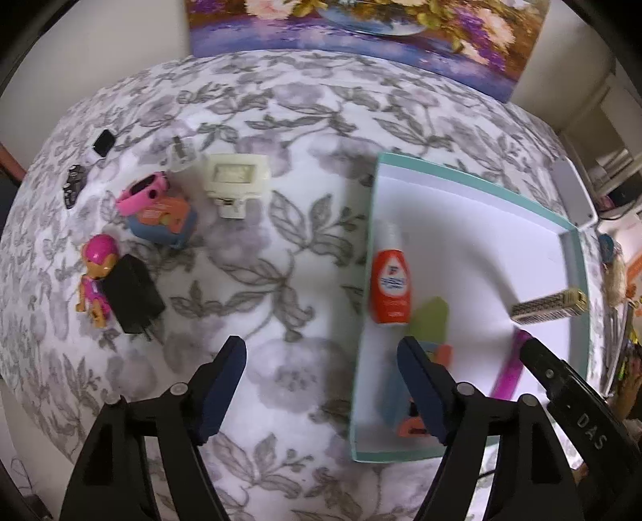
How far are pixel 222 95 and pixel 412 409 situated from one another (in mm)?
385

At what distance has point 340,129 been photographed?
0.222 m

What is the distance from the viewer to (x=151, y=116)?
0.753 feet

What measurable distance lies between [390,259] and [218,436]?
18.5 centimetres

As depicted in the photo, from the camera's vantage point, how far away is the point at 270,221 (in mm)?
192

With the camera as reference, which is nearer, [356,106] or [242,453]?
[242,453]

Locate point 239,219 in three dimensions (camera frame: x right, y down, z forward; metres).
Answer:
(-0.066, -0.046, 0.192)

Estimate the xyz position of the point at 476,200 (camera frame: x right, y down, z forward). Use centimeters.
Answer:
(15.8, -7.6, 20.6)

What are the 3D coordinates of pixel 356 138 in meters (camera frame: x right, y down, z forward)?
(0.036, -0.138, 0.219)

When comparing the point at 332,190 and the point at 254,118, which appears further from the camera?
the point at 254,118

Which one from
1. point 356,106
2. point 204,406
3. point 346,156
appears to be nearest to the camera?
point 204,406

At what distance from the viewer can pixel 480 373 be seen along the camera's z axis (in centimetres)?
16.5

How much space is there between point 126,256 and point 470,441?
0.753 ft

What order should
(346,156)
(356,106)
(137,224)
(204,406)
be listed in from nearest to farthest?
(204,406)
(137,224)
(346,156)
(356,106)

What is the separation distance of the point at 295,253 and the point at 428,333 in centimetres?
11.5

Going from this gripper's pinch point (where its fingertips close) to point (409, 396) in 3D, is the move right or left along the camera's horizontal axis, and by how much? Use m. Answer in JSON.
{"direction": "right", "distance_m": 0.060}

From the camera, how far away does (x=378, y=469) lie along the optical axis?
0.145 m

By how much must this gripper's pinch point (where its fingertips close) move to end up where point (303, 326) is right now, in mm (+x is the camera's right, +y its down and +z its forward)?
(-12, 1, 43)

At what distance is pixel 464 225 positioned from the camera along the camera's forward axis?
197 mm

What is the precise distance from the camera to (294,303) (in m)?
0.177

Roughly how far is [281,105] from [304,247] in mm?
179

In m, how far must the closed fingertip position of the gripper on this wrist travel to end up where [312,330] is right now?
0.043

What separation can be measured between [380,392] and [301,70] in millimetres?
384

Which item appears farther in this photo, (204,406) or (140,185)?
(140,185)

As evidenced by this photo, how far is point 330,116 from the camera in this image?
0.741 feet

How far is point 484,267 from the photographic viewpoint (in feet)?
0.618

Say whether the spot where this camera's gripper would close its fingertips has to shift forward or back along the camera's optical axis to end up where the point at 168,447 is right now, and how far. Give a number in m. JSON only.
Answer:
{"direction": "back", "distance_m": 0.085}
